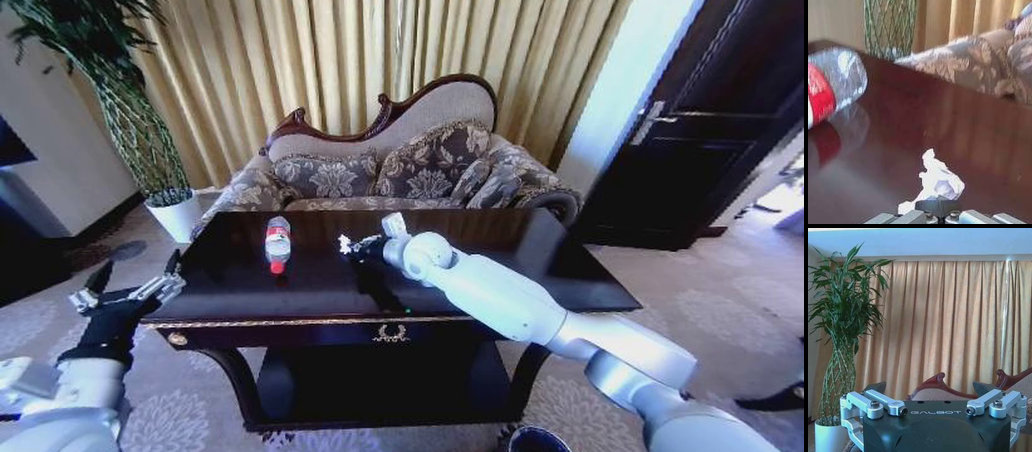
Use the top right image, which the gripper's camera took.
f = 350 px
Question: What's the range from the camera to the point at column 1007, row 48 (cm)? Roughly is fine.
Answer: 142

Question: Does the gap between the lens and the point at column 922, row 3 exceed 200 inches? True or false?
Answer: False.

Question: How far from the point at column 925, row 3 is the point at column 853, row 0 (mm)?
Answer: 583

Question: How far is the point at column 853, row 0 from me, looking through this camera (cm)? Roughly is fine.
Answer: 277

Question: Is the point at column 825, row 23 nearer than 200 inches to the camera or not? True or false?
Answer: True.

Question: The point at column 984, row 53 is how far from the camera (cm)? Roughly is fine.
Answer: 138

